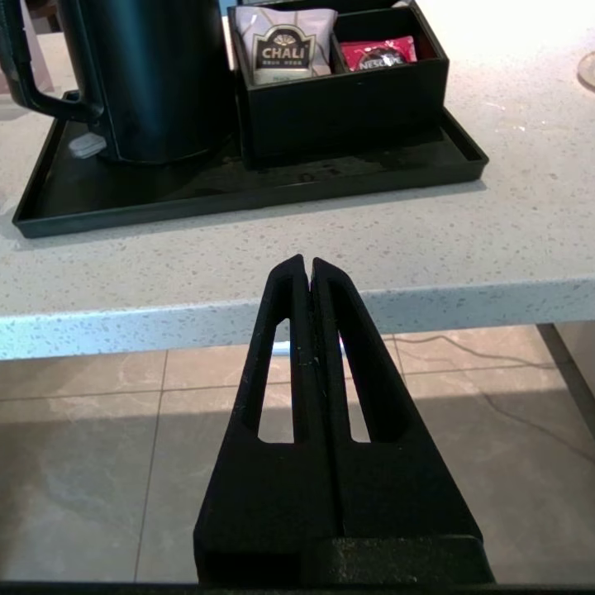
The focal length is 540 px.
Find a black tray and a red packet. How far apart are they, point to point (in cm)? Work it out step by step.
Black tray: at (86, 195), depth: about 44.6 cm
Red packet: at (369, 54), depth: about 48.1 cm
Difference across the image: about 27.5 cm
Depth difference = 48.1 - 44.6 = 3.5 cm
Straight-line distance = sqrt(difference across the image^2 + depth difference^2) = sqrt(27.5^2 + 3.5^2) = 27.7 cm
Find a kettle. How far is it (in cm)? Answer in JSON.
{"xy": [145, 44], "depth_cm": 40.9}
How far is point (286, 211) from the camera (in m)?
0.411
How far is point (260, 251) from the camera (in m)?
0.379
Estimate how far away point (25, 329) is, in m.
0.358
